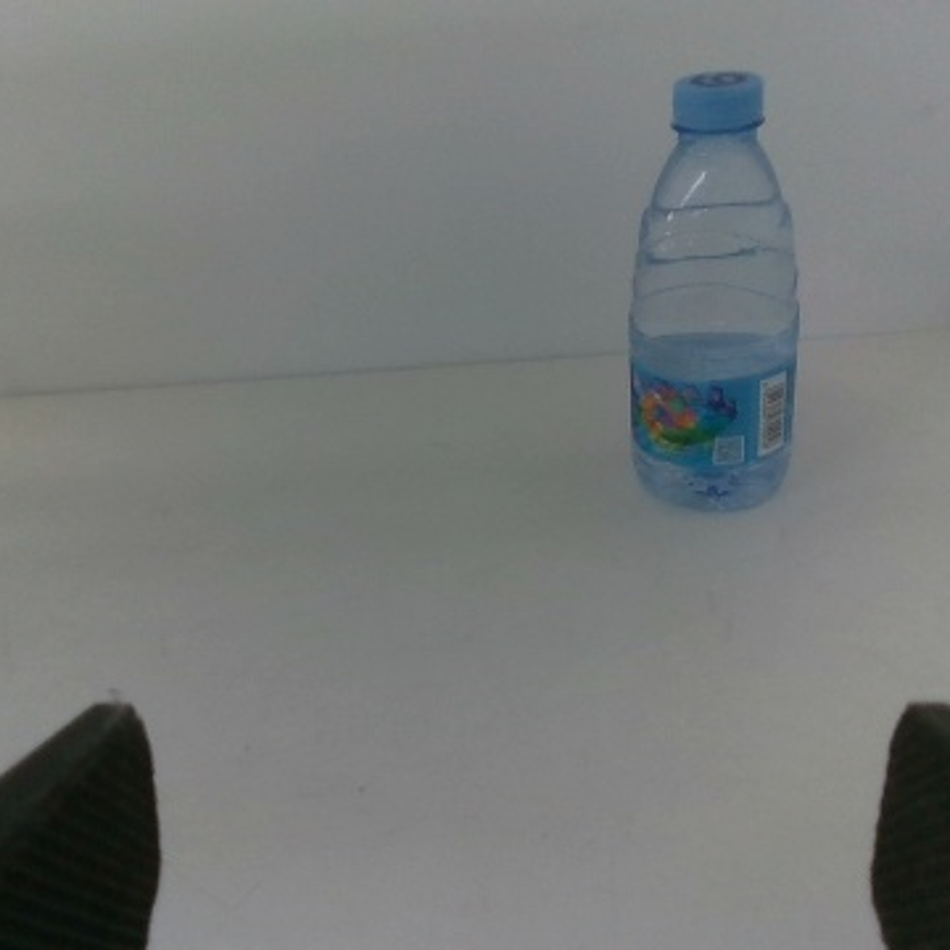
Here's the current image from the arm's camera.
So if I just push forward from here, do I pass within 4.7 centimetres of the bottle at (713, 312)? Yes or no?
No.
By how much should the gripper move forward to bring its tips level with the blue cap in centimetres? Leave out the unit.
34.9
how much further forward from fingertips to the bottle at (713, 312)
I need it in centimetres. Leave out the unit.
34.6
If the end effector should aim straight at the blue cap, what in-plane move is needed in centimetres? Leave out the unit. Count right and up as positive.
8.6, 5.4
